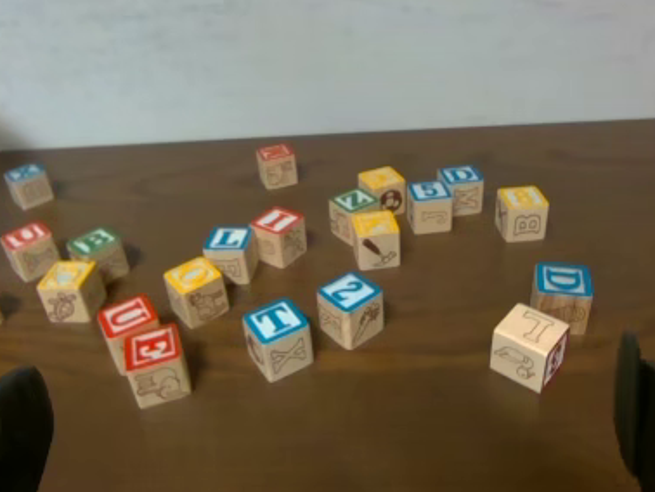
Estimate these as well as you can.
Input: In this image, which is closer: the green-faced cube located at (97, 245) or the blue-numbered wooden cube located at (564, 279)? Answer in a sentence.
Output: The nearer one is the blue-numbered wooden cube.
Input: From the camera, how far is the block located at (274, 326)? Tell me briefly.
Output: Roughly 12.5 in from the viewpoint.
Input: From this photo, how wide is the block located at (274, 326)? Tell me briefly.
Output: Just about 1.4 in.
